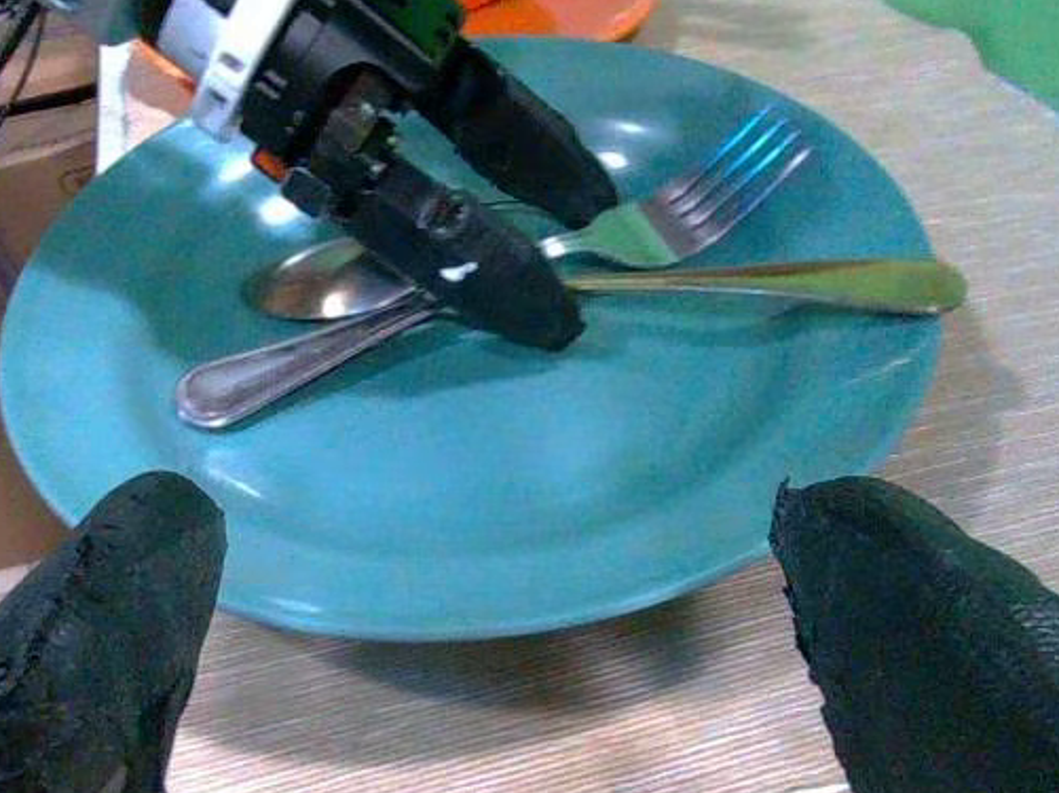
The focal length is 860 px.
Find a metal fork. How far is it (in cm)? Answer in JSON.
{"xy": [654, 231], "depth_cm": 23.3}
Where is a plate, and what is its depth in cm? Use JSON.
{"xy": [472, 485], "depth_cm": 19.2}
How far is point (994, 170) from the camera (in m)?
0.259
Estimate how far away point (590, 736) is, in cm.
15.9
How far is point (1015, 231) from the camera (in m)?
0.239
